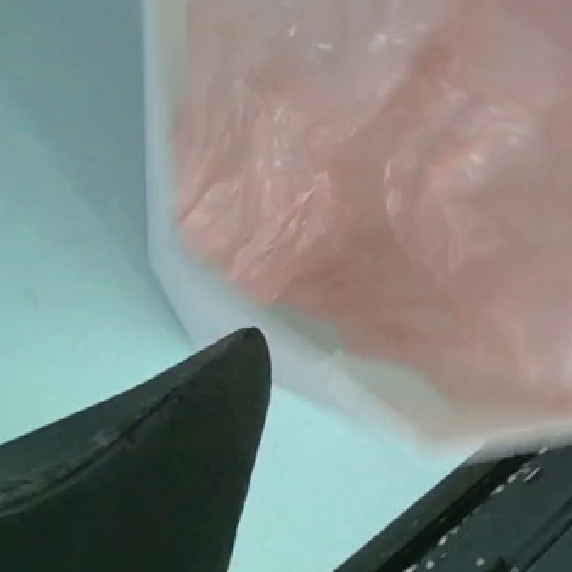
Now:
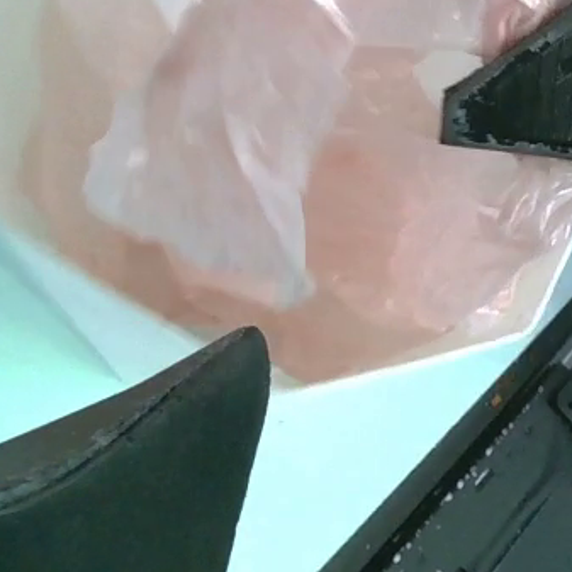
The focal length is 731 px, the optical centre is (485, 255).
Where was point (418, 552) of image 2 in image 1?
[463, 538]
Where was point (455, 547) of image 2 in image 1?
[498, 538]
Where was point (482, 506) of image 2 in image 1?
[529, 503]
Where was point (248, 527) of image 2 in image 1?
[308, 490]
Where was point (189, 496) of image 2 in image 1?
on the gripper
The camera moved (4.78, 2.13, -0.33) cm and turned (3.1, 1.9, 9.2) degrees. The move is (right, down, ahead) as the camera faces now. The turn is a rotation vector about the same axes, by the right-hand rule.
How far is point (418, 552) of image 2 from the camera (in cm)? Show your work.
In image 1: (463, 538)
Lens distortion: small
Corrected for the turn = (463, 538) rotated by (-3.1, -1.9, -9.2) degrees = (488, 586)
Disparity in x = 488 - 418 = 70 px
Pixels from centre = 488 - 485 = 3 px
Depth = (focal length · move right - pixels from centre · move ahead) / disparity = (731 · 4.78 - 3 · (-0.33)) / 70 = (3494.18 - (-0.99)) / 70 = 3495.17 / 70 = 49.9 cm
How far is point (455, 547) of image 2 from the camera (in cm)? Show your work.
In image 1: (498, 538)
Lens distortion: small
Corrected for the turn = (498, 538) rotated by (-3.1, -1.9, -9.2) degrees = (523, 580)
Disparity in x = 523 - 455 = 68 px
Pixels from centre = 523 - 485 = 38 px
Depth = (focal length · move right - pixels from centre · move ahead) / disparity = (731 · 4.78 - 38 · (-0.33)) / 68 = (3494.18 - (-12.54)) / 68 = 3506.72 / 68 = 51.6 cm
